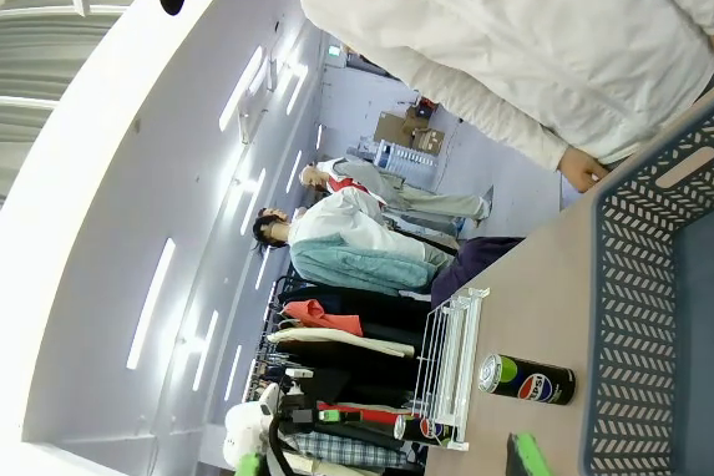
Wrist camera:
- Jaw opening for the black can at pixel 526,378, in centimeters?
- 5.4cm
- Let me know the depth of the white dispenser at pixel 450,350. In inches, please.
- 45.9in
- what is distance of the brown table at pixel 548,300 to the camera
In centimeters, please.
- 75.4cm
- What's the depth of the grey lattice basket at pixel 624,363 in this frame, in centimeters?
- 42.0cm
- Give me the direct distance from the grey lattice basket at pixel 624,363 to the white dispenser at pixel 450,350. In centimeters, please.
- 75.5cm
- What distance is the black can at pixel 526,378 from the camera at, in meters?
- 0.598m
